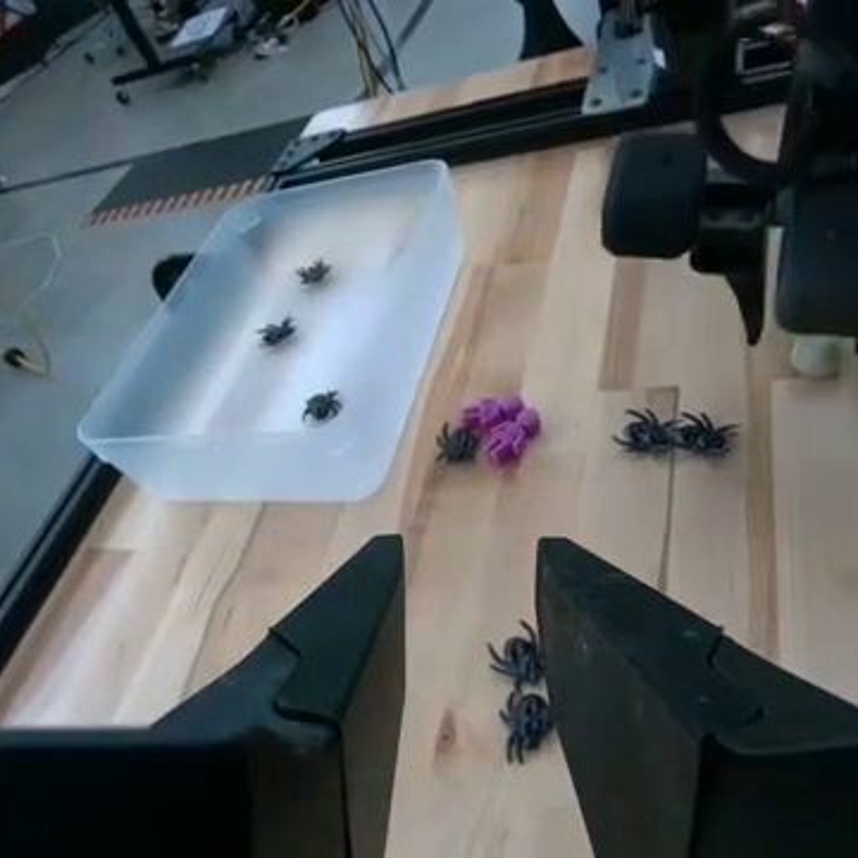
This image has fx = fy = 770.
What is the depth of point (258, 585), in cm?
41.5
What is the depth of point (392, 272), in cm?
57.1
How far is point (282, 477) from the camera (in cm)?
43.1
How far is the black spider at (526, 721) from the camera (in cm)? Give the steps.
True size ~ 2.4 cm
Edges: (526, 694), (526, 756)
Apparent size = 756 - 694 = 62 px
Distance = focal length * true size / apparent size = 770 * 2.4 / 62 = 29.8 cm
